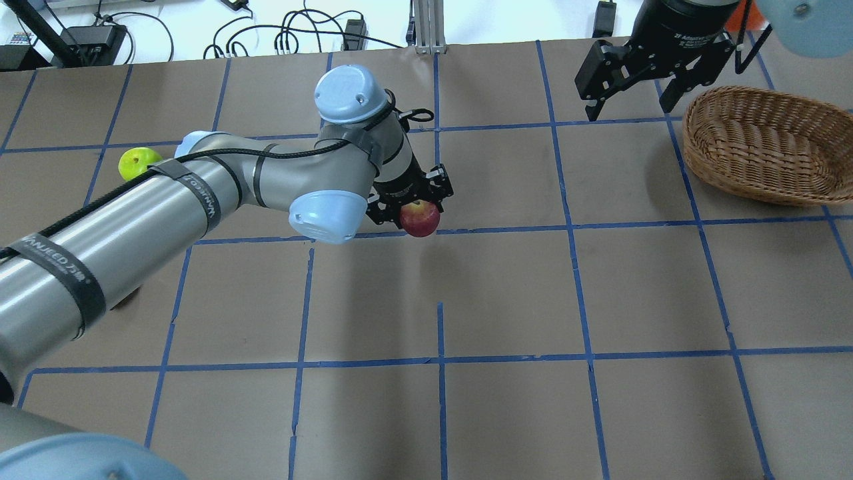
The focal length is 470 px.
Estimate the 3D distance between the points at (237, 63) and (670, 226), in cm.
100.5
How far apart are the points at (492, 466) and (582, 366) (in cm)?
21.6
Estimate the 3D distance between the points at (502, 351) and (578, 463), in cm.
20.0
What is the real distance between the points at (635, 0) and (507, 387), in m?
1.062
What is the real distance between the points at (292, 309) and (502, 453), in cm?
43.1
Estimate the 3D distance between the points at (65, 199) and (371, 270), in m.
0.668
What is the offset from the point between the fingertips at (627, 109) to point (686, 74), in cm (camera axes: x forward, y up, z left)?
-7.2, 1.7, -3.1
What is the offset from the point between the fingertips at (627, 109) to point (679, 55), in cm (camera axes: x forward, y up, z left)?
-12.7, 1.5, 0.6
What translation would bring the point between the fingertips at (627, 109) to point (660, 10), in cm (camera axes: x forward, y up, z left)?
-15.0, 4.5, 3.5
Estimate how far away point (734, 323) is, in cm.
78.6
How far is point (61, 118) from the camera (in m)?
1.054
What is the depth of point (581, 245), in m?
0.857
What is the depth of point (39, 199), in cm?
96.7
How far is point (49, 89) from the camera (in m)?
1.097
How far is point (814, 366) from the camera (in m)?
0.751
